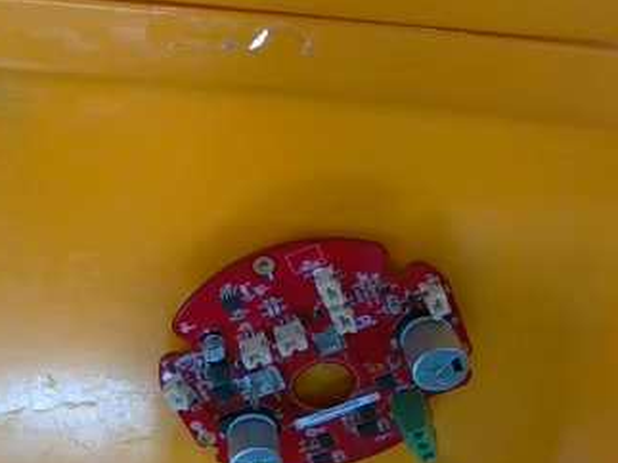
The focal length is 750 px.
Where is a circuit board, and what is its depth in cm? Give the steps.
Location: (259, 330)
Edge pixels: (163, 391), (460, 317)
Span in pixels = √((460 − 163)² + (391 − 317)²) = 306 px
True span ≈ 9.1 cm
Depth = focal length × true span ÷ span in pixels = 750 × 9.1 ÷ 306 = 22.3 cm
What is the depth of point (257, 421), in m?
0.231
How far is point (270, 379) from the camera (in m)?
0.229
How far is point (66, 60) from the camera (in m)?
0.145
